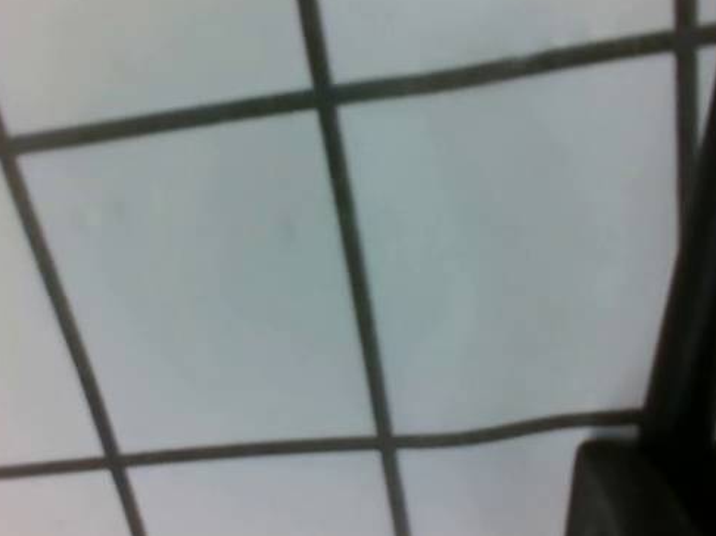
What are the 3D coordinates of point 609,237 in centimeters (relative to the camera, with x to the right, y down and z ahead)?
(3.8, -0.5, 14.0)

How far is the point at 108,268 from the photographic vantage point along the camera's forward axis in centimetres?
14.9

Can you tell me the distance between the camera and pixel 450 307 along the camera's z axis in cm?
14.7

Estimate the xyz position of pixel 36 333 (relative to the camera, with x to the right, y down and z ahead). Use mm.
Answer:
(-57, 12, 156)

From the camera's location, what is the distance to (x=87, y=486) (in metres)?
0.169

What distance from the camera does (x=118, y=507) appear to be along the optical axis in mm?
171

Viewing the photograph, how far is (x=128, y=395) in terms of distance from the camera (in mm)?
159

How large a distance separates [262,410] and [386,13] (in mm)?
72

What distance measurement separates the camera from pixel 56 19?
0.435 feet

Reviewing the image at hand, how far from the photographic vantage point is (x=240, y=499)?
0.168 metres

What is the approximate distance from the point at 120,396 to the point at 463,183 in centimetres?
7.3

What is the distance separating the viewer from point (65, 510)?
0.566 ft

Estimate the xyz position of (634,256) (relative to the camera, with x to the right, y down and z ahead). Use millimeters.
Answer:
(42, -2, 141)

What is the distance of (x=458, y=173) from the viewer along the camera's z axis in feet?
0.449
